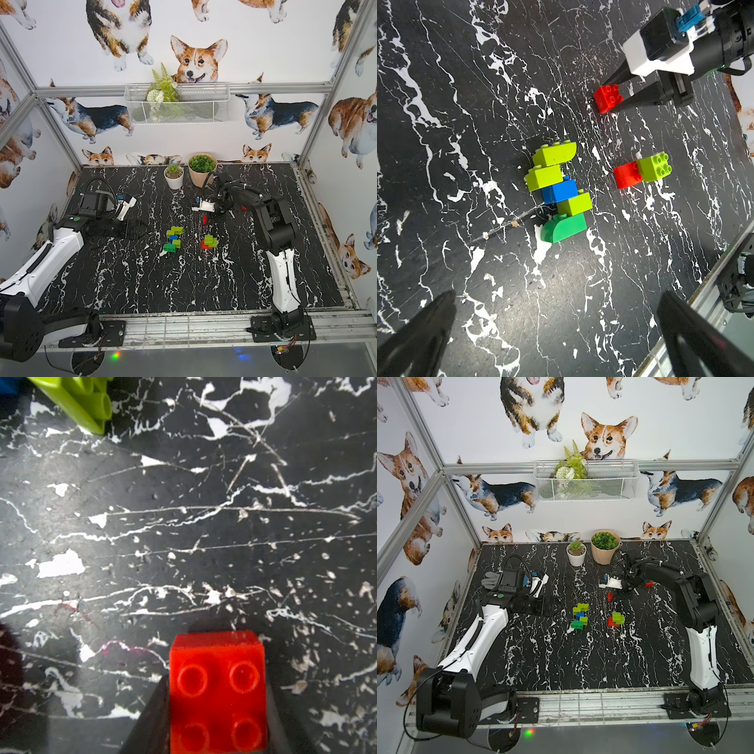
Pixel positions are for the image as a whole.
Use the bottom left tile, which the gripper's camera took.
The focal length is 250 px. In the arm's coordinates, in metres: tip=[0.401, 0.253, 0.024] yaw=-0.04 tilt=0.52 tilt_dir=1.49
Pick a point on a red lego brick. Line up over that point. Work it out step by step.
Red lego brick: at (218, 693)
Spot straight below the gripper: (222, 689)
Offset right in the picture ≈ -0.002 m
Offset up in the picture ≈ 0.005 m
Picture right, in the arm's axes = (cos(yaw), sin(yaw)) = (cos(-0.04), sin(-0.04)) = (0.999, -0.040)
Picture up, in the arm's axes = (-sin(yaw), cos(yaw)) = (0.040, 0.999)
Move = offset right × picture right + offset up × picture up = -0.002 × (0.999, -0.040) + 0.005 × (0.040, 0.999) = (-0.002, 0.005) m
New position = tip + move = (0.401, 0.253) + (-0.002, 0.005) = (0.399, 0.258) m
Length of the move = √((-0.002)² + 0.005²) = 0.005 m
Already lined up (within 0.02 m)? 0.005 < 0.02, so yes
